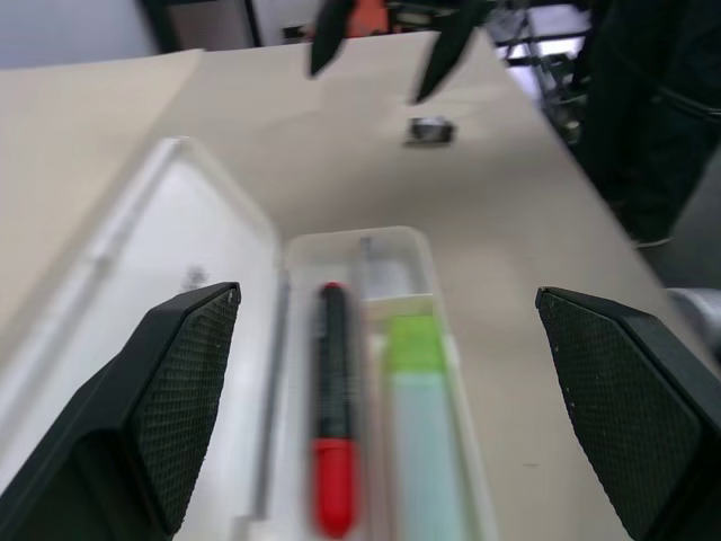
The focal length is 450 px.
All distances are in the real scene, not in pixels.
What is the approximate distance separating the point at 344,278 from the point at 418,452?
0.367ft

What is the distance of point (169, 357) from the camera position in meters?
0.07

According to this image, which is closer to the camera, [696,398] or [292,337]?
[696,398]

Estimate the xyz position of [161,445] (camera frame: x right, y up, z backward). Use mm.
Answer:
(-28, -25, -63)

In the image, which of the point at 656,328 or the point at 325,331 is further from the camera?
the point at 325,331

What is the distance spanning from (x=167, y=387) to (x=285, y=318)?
179mm

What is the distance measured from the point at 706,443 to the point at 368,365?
0.17 metres

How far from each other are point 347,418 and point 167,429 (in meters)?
0.14

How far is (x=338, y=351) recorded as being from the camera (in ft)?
0.72

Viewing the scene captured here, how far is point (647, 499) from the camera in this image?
6.4 centimetres

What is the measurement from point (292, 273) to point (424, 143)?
0.642 ft

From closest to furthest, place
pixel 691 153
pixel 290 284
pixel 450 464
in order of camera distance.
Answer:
pixel 450 464
pixel 290 284
pixel 691 153

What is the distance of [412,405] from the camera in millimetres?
197

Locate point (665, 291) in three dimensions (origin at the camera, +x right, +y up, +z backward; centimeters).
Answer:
(17.2, -1.0, -24.8)

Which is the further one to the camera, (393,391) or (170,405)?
(393,391)

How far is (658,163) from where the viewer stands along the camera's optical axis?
2.907ft

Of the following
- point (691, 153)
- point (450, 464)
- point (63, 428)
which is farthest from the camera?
point (691, 153)

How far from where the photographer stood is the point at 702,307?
0.776ft

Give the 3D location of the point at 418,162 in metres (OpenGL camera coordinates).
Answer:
(0.049, 0.092, -0.370)

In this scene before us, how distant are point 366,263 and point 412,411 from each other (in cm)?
10.3

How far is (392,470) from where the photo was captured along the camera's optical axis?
0.18 metres

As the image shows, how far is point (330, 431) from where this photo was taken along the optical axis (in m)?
0.19

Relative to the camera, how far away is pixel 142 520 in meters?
0.06
